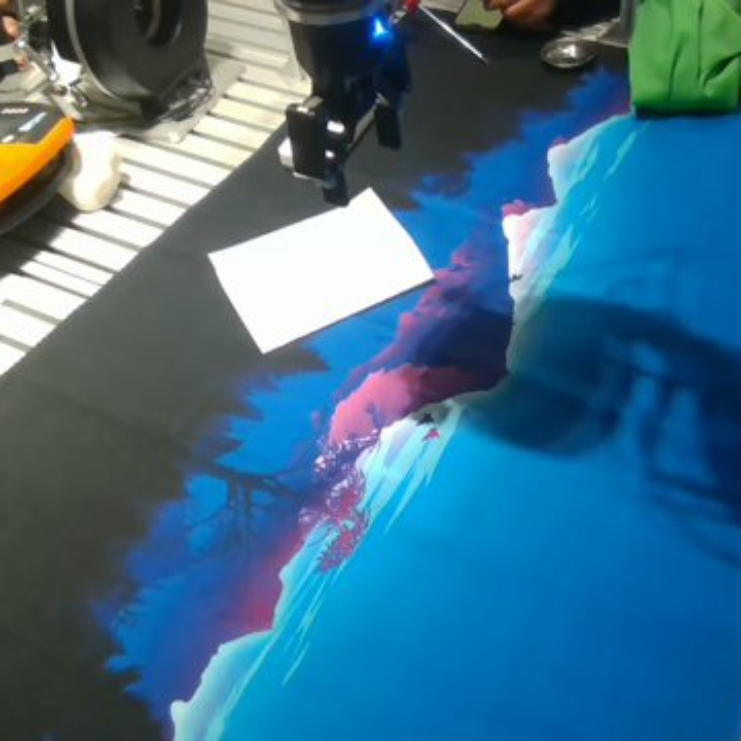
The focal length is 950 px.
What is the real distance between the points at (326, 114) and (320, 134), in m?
0.038
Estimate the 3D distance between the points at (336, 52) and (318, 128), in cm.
5.8
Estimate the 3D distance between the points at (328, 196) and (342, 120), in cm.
6.7
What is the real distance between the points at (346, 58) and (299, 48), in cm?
4.0
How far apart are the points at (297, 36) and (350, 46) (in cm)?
4.3
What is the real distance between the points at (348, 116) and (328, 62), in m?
0.051
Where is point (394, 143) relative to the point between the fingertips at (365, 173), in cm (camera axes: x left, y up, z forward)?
-2.4, 3.2, 1.9
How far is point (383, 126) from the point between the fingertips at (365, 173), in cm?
4.8
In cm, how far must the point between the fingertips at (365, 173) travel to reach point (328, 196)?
5.5
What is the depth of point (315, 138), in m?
0.728
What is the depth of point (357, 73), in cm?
72.2
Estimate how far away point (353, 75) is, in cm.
72.3
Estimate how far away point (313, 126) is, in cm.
72.1
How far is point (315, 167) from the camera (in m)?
0.746
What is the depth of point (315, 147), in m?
0.733
